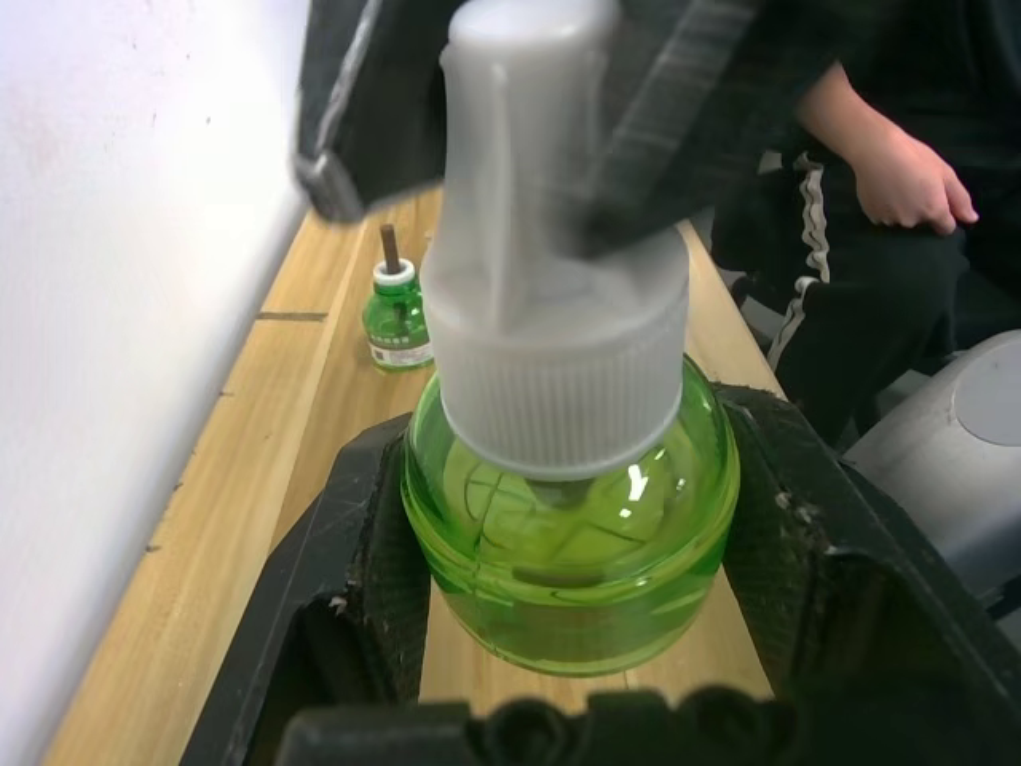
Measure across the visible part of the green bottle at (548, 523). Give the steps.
Actual size ≈ 3.7 cm
Opposite edges: (414, 532), (733, 512)
Size in the image = √((733 - 414)² + (532 - 512)²) = 320 px
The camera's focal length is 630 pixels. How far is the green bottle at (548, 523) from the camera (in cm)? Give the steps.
Depth = focal length · actual size / size in the image = 630 · 3.7 / 320 = 7.3 cm
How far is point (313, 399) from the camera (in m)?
0.323
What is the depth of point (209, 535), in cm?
26.4
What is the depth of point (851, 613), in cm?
6.3
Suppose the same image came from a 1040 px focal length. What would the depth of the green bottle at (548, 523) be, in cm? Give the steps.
Depth = focal length · actual size / size in the image = 1040 · 3.7 / 320 = 12.0 cm
